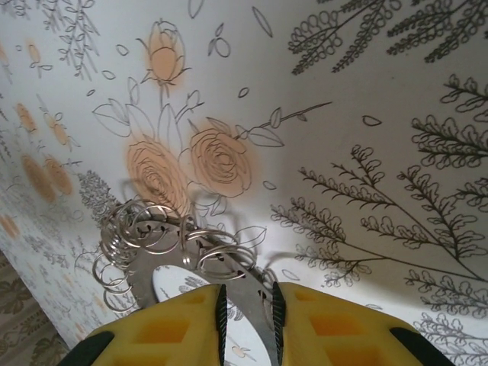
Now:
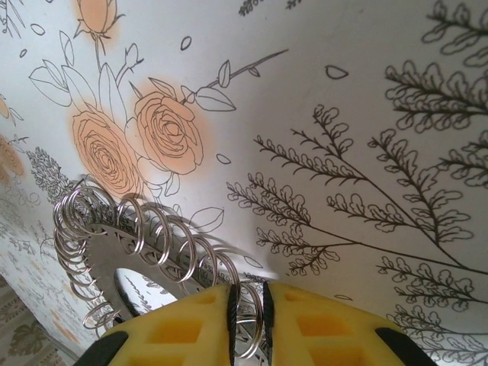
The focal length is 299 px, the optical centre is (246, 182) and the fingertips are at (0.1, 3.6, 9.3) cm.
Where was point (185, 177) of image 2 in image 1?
[232, 199]
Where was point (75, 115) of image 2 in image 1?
[132, 144]
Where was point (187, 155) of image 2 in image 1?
[236, 181]
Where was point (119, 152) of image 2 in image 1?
[170, 177]
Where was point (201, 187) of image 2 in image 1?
[246, 209]
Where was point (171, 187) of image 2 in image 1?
[218, 208]
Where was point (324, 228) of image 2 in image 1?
[358, 245]
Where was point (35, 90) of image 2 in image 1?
[96, 122]
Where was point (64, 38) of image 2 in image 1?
[132, 83]
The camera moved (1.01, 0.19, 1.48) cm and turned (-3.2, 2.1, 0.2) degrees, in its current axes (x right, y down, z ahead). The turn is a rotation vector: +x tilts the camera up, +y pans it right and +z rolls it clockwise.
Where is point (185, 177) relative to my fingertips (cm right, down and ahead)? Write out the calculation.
Same point in image 1: (232, 199)
Lens distortion: small
With the camera's turn undone = (232, 199) rotated by (3.2, -2.1, -0.2) degrees = (221, 182)
Parallax in x = 221 - 185 = 36 px
Pixels from centre = 221 - 246 = -25 px
Depth = (focal length × move right - pixels from centre × move ahead) / parallax = (299 × 1.01 - (-25) × 1.48) / 36 = (301.99 - (-37)) / 36 = 338.99 / 36 = 9.4 cm
Right of the camera = (x - centre x) × depth / focal length = (185 - 246) × 9.4 / 299 = -1.9 cm
Down from the camera = (y - centre y) × depth / focal length = (177 - 182) × 9.4 / 299 = -0.2 cm
From the fingertips = (right, down, depth) - fingertips = (-1.9, -0.2, 9.4) - (0.1, 3.6, 9.3) = (-2.0, -3.8, 0.1) cm
Would closing now pinch that exact spot? no
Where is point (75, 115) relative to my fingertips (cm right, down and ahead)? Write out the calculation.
Same point in image 1: (132, 144)
Lens distortion: small
With the camera's turn undone = (132, 144) rotated by (3.2, -2.1, -0.2) degrees = (118, 127)
Parallax in x = 118 - 75 = 43 px
Pixels from centre = 118 - 246 = -128 px
Depth = (focal length × move right - pixels from centre × move ahead) / parallax = (299 × 1.01 - (-128) × 1.48) / 43 = (301.99 - (-189.44)) / 43 = 491.43 / 43 = 11.4 cm
Right of the camera = (x - centre x) × depth / focal length = (75 - 246) × 11.4 / 299 = -6.5 cm
Down from the camera = (y - centre y) × depth / focal length = (115 - 182) × 11.4 / 299 = -2.6 cm
From the fingertips = (right, down, depth) - fingertips = (-6.5, -2.6, 11.4) - (0.1, 3.6, 9.3) = (-6.6, -6.2, 2.1) cm
Would closing now pinch that exact spot? no
